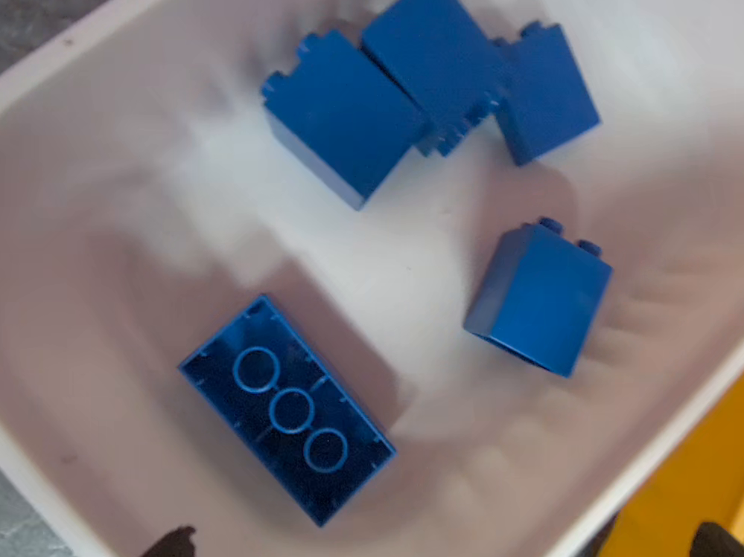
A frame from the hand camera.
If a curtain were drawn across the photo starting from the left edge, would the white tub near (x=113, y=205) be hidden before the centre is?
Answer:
Yes
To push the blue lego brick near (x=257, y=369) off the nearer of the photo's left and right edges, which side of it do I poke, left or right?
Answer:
Right
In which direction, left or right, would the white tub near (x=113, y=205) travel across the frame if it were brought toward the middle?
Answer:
Right
